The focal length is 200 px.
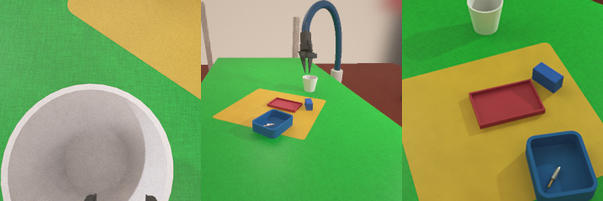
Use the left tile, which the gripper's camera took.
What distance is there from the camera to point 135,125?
0.125 m

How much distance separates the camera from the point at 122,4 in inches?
8.17

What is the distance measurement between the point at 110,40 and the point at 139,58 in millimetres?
34

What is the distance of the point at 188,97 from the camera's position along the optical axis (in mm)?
181

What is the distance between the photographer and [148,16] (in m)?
0.203

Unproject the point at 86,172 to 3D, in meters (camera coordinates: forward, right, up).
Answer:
(0.165, -0.011, -0.058)

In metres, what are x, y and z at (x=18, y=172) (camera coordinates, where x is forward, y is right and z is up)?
(0.106, -0.041, -0.036)

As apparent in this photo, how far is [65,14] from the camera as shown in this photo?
0.677ft

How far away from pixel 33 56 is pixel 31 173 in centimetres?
11.6

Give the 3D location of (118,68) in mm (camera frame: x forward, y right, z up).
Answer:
(190, 18, 30)

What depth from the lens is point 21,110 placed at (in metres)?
0.183

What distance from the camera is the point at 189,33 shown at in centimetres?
19.8

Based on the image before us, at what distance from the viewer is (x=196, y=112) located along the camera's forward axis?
178 millimetres

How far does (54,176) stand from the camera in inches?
5.62
